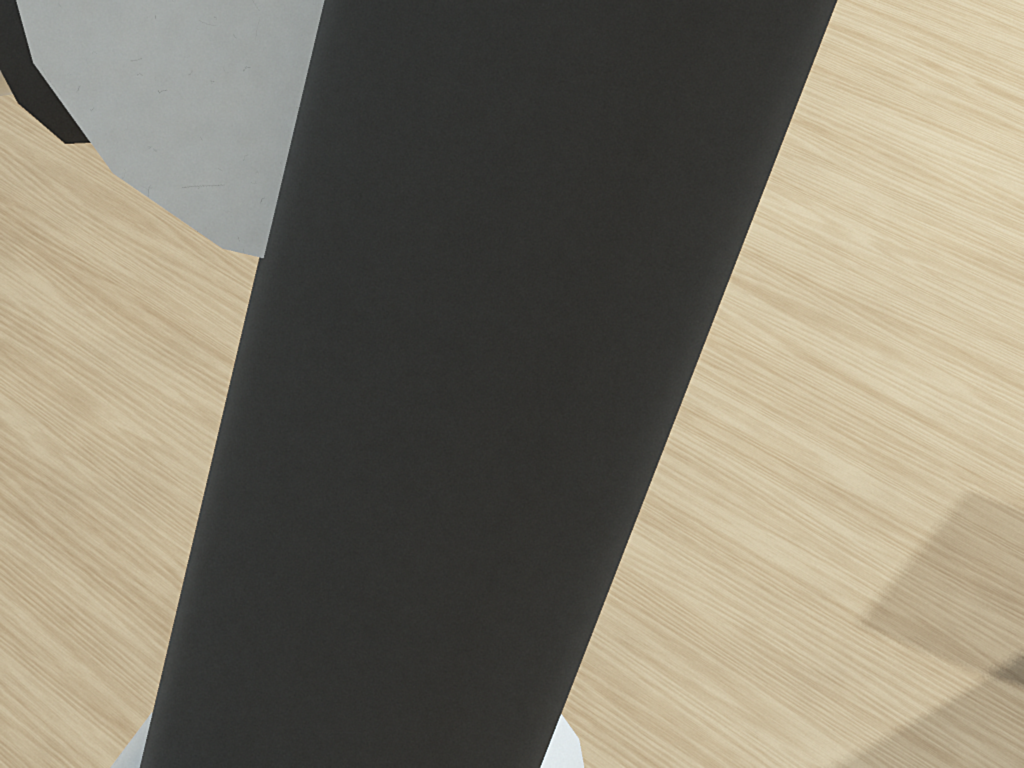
Is the spot at pixel column 731, row 247 more remote from the camera than the spot at pixel column 921, row 190?

No

Work out how far the spot at pixel column 256, row 675 is from the camera's viewpoint. Give it in centimeters. No need to be exact. Answer in a sentence.

The depth is 40 cm.

distance from camera to the spot at pixel column 544, row 425, in centimeters? No need to be exact. Answer in a sentence.

It's roughly 36 cm from the lens.

Give an estimate of the distance between the spot at pixel column 921, row 190 and the spot at pixel column 148, row 667. Give it in centimeters. No need to be exact. Tell me briefly.

Around 51 cm, point to point.

Any idea how far the spot at pixel column 731, row 247 is from the spot at pixel column 739, row 122, in centimeters? No need to be exact. Tell me briefly.

Just about 3 cm.

Is the spot at pixel column 739, row 122 nearer the camera than the spot at pixel column 148, row 667, or is it the reverse? Tell me briefly.

The spot at pixel column 739, row 122.

